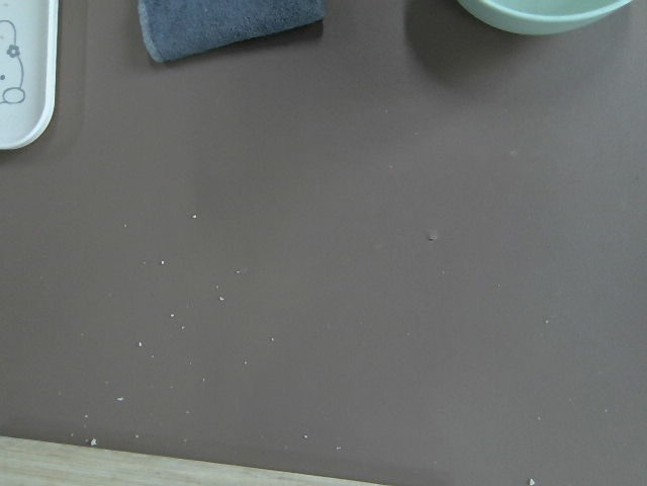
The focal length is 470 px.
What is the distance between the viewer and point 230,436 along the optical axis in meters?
0.312

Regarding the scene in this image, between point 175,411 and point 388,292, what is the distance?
0.546 feet

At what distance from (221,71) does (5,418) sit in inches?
11.54

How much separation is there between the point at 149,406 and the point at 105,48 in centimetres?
25.5

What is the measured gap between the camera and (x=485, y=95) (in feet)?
0.971

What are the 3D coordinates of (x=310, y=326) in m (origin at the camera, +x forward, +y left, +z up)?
(0.307, 0.009, -0.056)

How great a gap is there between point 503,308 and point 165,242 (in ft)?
0.746

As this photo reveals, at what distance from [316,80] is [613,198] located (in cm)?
20.0

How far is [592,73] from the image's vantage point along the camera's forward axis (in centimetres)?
28.7

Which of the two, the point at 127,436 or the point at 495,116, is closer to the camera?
the point at 495,116

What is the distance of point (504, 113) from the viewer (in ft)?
0.964

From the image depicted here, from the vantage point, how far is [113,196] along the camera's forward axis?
33.0 centimetres

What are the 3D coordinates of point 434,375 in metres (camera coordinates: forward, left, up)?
(0.295, -0.069, -0.084)

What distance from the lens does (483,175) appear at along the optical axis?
0.966 feet

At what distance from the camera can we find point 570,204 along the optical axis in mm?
287

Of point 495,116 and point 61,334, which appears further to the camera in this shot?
point 61,334

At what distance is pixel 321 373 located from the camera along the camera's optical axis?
305mm

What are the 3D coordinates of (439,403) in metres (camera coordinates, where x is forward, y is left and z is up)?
(0.294, -0.072, -0.102)

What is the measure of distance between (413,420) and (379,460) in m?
0.034

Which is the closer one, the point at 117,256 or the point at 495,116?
the point at 495,116

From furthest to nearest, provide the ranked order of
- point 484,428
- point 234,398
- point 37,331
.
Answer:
point 37,331, point 234,398, point 484,428

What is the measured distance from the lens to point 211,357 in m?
0.316

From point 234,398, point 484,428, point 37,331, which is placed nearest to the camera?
point 484,428
